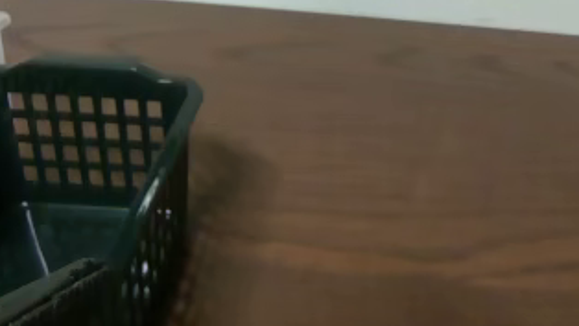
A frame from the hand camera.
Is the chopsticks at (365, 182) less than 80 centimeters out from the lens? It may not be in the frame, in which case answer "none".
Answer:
none
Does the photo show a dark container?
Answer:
Yes.
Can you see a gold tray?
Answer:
No.
